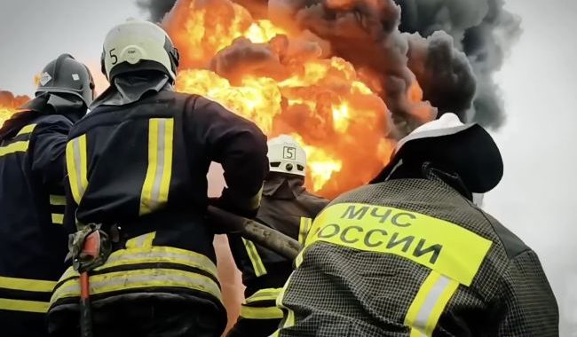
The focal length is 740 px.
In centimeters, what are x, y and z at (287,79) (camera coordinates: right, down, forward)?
(-2, -109, 911)

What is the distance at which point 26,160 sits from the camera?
338 cm

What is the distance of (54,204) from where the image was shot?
11.0 ft

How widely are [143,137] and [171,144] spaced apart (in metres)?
0.11

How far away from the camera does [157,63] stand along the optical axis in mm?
2984

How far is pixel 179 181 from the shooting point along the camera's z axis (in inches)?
105

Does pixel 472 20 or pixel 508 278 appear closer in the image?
pixel 508 278

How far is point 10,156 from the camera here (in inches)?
136

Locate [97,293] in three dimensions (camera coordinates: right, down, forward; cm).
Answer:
(-66, 43, 257)

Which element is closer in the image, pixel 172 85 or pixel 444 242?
pixel 444 242

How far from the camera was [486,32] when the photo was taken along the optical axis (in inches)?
467

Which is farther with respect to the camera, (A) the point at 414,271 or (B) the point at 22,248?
(B) the point at 22,248

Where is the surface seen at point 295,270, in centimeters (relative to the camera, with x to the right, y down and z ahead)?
(2, 27, 197)

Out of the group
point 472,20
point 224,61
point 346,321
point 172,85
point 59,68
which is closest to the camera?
point 346,321

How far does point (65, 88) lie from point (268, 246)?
5.28 feet

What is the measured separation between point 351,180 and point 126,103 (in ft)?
19.7

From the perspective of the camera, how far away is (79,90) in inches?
150

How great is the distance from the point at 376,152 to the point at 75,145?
21.8 feet

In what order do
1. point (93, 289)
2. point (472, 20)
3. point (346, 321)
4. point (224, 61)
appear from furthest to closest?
point (472, 20)
point (224, 61)
point (93, 289)
point (346, 321)

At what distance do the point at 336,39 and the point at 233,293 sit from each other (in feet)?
16.5

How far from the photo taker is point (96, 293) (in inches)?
101

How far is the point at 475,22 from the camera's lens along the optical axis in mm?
11805

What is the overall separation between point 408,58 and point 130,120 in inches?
347
